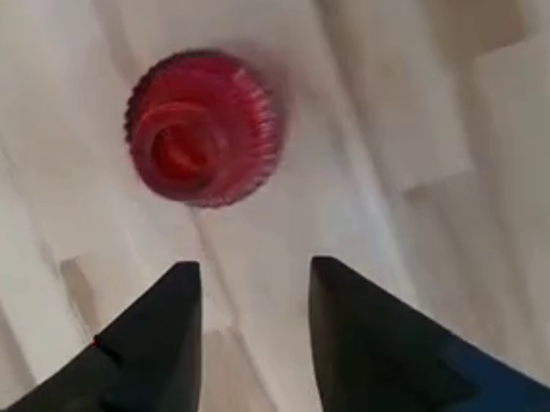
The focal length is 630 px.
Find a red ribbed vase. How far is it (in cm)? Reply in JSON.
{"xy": [204, 126], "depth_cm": 19.8}
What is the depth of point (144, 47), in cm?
31.7
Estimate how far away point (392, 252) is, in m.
0.317
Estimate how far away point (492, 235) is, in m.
0.306
